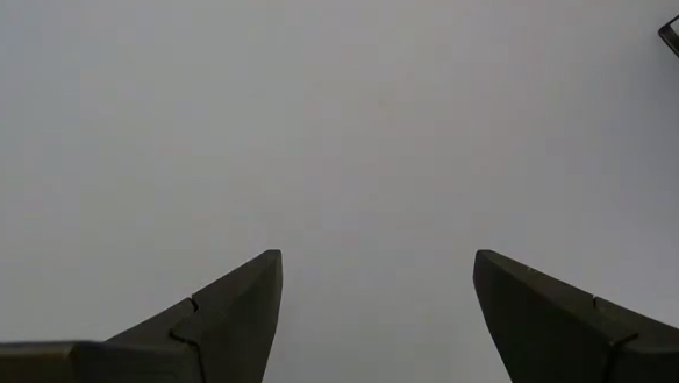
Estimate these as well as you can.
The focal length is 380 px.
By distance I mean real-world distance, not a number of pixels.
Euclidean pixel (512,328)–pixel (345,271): 0.093 metres.
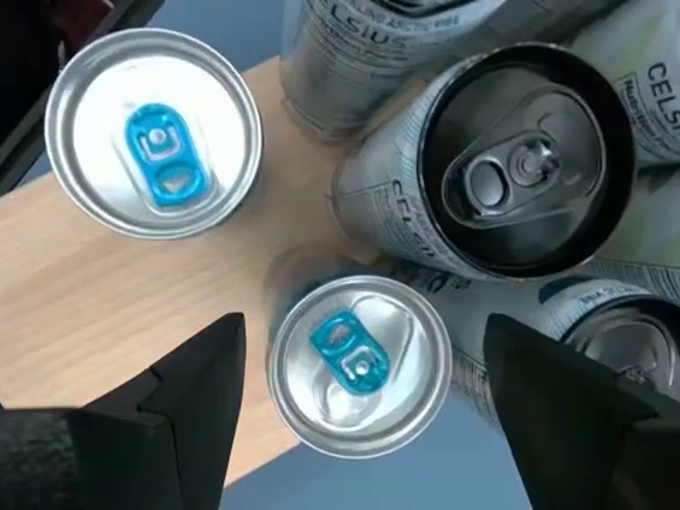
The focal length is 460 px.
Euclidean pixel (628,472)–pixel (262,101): 0.231 metres.
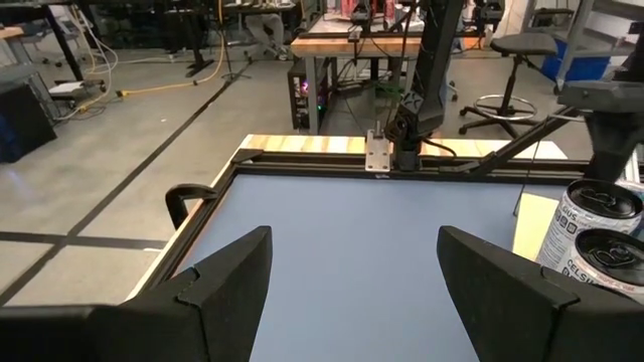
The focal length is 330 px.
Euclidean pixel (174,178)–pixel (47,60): 2.894 metres.
